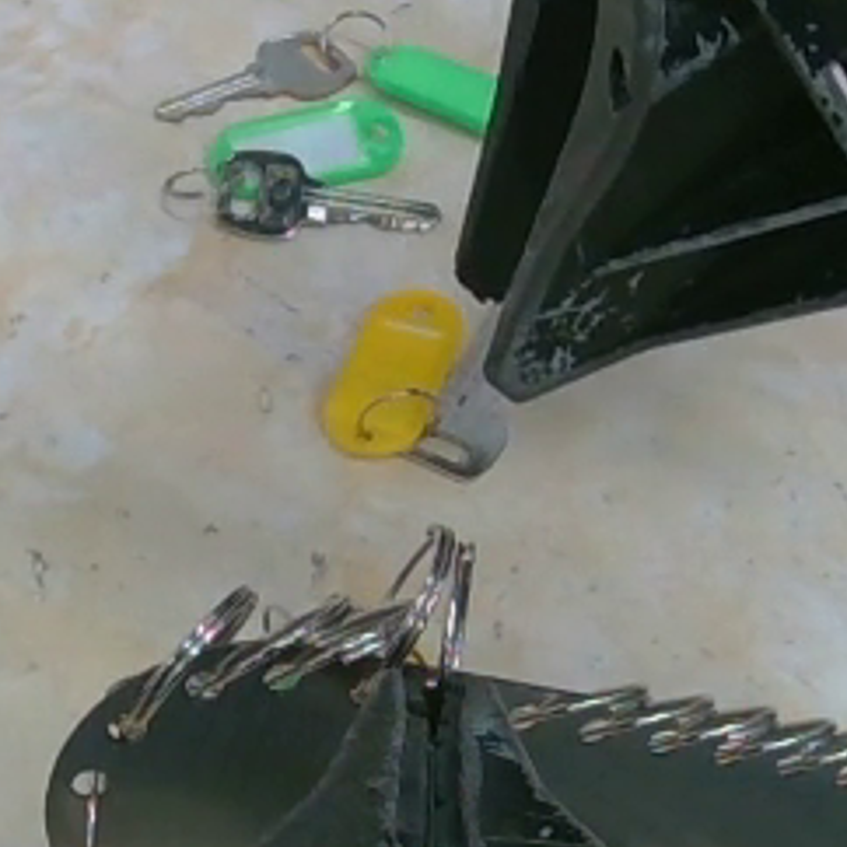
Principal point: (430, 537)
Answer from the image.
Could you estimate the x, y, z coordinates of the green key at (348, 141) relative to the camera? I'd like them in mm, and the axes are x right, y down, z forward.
[-20, -97, 335]
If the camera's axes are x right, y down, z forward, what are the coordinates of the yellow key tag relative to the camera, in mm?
[-9, -30, 296]
